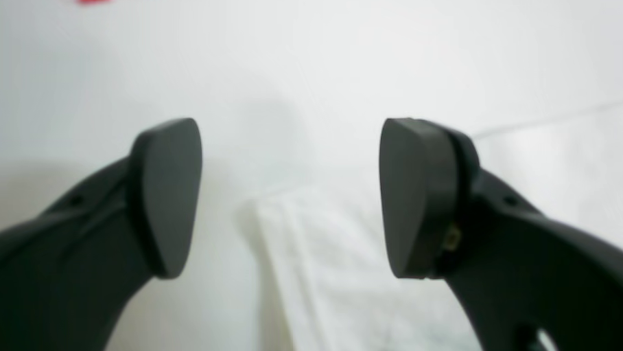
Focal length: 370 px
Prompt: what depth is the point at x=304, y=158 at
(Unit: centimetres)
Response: It's 17.9 cm away.

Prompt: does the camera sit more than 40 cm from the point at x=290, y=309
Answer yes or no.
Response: No.

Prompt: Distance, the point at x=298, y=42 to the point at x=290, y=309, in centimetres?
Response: Roughly 12.9 cm.

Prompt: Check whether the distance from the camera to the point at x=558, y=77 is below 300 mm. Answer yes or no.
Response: Yes.

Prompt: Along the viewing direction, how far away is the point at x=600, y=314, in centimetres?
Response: The depth is 5.6 cm.

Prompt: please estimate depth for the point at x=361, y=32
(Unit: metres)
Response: Roughly 0.181 m.

